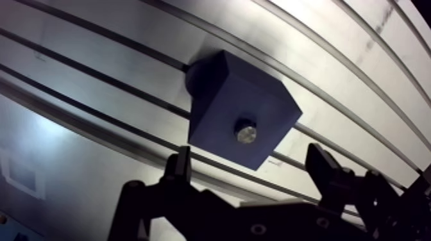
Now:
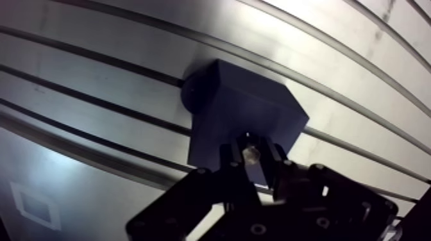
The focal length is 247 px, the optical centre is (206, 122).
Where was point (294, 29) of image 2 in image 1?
[295, 30]
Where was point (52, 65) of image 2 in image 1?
[57, 35]
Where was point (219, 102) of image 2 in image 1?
[222, 89]
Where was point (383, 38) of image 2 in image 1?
[373, 47]
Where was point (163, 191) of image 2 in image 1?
[151, 166]
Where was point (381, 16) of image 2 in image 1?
[375, 28]
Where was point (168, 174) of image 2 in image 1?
[158, 150]
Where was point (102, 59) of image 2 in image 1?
[109, 34]
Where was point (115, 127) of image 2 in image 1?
[112, 102]
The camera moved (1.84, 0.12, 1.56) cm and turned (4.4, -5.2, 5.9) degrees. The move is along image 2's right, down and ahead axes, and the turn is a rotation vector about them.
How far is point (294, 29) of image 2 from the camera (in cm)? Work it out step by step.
In image 1: (295, 30)
Lens distortion: too large to triangulate
Depth ≈ 21.1 cm
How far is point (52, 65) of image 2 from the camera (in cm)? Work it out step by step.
In image 1: (57, 35)
Lens distortion: too large to triangulate
Depth ≈ 22.7 cm
